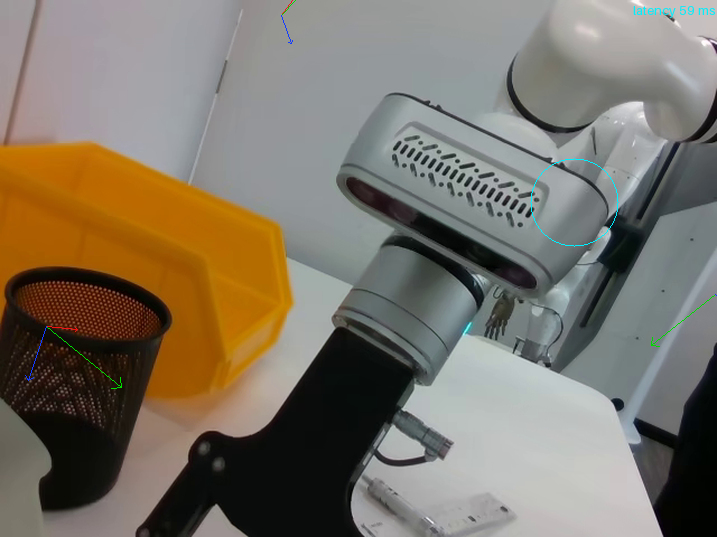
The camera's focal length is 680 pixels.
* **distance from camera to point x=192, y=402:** 50.1 cm
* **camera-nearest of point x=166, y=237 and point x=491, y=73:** Point x=166, y=237
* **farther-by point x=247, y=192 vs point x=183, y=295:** 48.2 cm
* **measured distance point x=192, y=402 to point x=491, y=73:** 55.6 cm
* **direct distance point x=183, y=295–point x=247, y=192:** 49.9 cm
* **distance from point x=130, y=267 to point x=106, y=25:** 26.5 cm
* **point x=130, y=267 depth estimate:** 45.5 cm
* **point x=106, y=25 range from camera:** 59.9 cm
